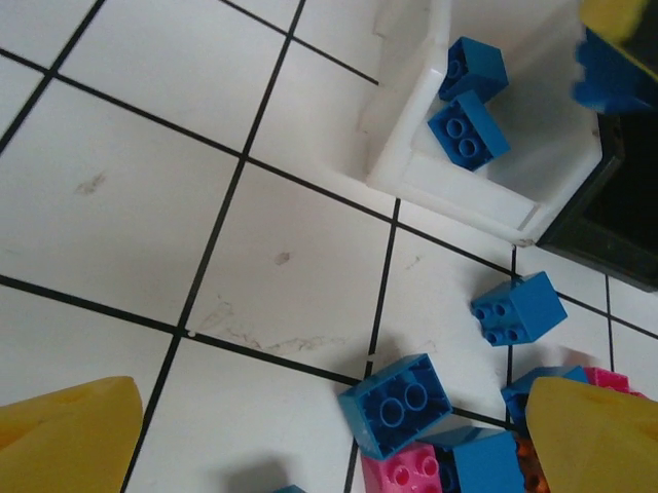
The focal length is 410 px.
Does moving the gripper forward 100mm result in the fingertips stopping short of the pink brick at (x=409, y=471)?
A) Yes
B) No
B
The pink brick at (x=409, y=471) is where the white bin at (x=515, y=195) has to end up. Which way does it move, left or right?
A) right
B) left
B
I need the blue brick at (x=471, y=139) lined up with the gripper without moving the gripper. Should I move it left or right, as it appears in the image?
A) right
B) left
B
